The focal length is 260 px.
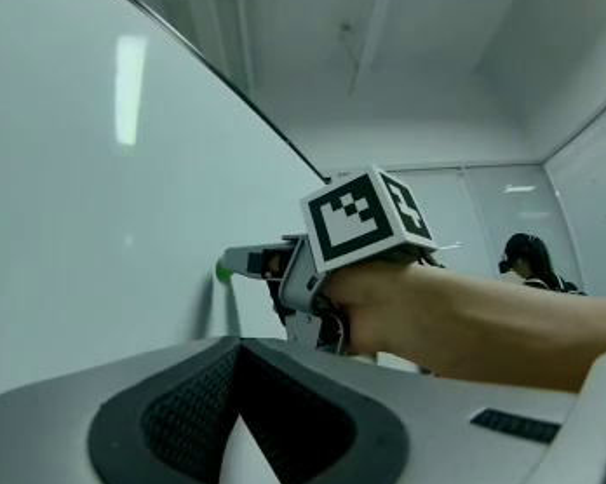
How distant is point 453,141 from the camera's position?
8.260ft

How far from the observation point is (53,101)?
0.136m

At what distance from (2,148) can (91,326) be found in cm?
15.1

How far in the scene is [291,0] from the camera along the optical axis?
169.9 cm

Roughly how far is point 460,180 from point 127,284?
9.460 ft

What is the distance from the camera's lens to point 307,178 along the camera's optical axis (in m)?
0.714

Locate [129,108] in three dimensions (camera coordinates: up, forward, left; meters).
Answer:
(0.140, 0.213, 0.177)

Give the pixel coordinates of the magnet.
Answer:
(225, 270)

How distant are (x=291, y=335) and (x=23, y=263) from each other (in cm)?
21.6

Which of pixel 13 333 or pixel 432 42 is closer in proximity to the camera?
pixel 13 333

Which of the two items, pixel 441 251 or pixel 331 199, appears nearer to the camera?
pixel 331 199

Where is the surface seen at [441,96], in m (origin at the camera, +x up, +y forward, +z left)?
(1.546, 2.638, -1.616)

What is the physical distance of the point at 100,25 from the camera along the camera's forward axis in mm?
176

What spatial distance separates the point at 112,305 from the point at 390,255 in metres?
0.215

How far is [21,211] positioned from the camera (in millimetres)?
115

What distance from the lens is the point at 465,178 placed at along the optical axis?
2.459 m

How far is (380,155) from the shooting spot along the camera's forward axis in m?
2.417
